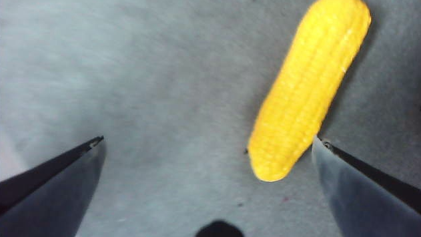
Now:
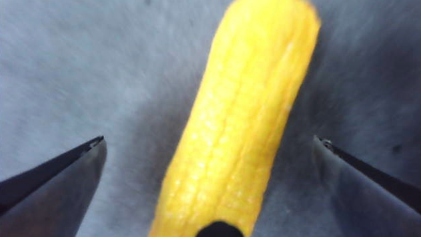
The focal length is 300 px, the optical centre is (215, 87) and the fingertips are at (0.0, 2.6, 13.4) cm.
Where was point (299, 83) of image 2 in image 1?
[353, 55]
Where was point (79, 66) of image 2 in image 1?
[208, 40]
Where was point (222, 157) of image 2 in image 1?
[299, 95]
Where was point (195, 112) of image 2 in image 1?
[284, 69]
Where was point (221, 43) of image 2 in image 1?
[304, 28]
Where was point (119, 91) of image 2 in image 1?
[231, 57]
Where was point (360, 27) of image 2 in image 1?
[408, 20]
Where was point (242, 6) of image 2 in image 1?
[320, 5]
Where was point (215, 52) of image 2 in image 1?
[299, 34]
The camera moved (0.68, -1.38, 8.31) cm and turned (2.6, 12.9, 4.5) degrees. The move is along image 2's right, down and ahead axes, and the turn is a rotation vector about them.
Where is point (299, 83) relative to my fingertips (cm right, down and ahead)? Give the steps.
Same point in image 1: (353, 55)
Lens distortion: small
Without the rotation = (353, 55) rotated by (-2.6, -12.9, -4.5) degrees = (275, 63)
Parallax in x = 275 - 299 = -24 px
Pixels from centre = 275 - 215 = 60 px
Depth = (focal length × move right - pixels from centre × move ahead) / parallax = (300 × 0.68 - 60 × 8.31) / (-24) = (204 - 498.6) / (-24) = -294.6 / (-24) = 12.3 cm
Right of the camera = (x - centre x) × depth / focal length = (299 - 215) × 12.3 / 300 = 3.4 cm
Down from the camera = (y - centre y) × depth / focal length = (83 - 87) × 12.3 / 300 = -0.2 cm
Offset = (right, down, depth) - fingertips = (3.4, -0.2, 12.3) - (0.0, 2.6, 13.4) = (3.4, -2.8, -1.1) cm
Would closing now pinch that exact spot? no
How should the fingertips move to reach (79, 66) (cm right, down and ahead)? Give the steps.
Same point in image 1: (208, 40)
Lens distortion: small
Without the rotation = (208, 40) rotated by (-2.6, -12.9, -4.5) degrees = (136, 56)
Parallax in x = 136 - 79 = 57 px
Pixels from centre = 136 - 215 = -79 px
Depth = (focal length × move right - pixels from centre × move ahead) / parallax = (300 × 0.68 - (-79) × 8.31) / 57 = (204 - (-656.49)) / 57 = 860.49 / 57 = 15.1 cm
Right of the camera = (x - centre x) × depth / focal length = (79 - 215) × 15.1 / 300 = -6.8 cm
Down from the camera = (y - centre y) × depth / focal length = (66 - 87) × 15.1 / 300 = -1.1 cm
Offset = (right, down, depth) - fingertips = (-6.8, -1.1, 15.1) - (0.0, 2.6, 13.4) = (-6.8, -3.7, 1.7) cm
Would closing now pinch that exact spot? no
